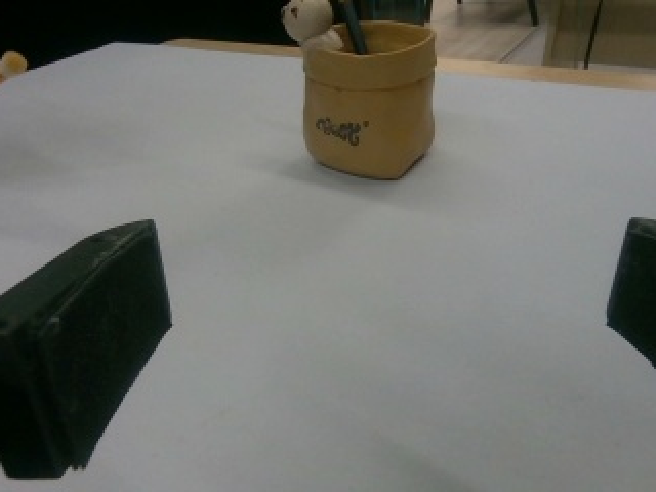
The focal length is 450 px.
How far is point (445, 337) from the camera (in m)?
0.18
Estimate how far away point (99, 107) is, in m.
0.44
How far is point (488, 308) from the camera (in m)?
0.19
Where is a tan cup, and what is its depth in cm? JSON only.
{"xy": [367, 111], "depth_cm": 25.3}
